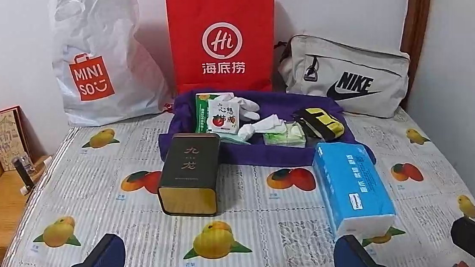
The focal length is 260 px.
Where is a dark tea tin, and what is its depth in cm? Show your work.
Position in the image: (191, 181)
Opposite edges: (161, 173), (217, 175)
Size in pixels = √((217 - 161)² + (175 - 173)²) = 56 px
Physical size ≈ 7.7 cm
Distance from the camera = focal length · physical size / size in pixels = 260 · 7.7 / 56 = 35.8 cm
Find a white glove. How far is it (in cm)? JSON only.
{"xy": [245, 106], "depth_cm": 52.0}
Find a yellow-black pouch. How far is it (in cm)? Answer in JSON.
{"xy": [321, 123], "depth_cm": 47.7}
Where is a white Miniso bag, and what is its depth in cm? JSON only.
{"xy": [98, 59], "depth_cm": 42.6}
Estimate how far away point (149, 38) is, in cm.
60.2
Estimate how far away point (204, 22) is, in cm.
49.0
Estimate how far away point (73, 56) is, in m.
0.416
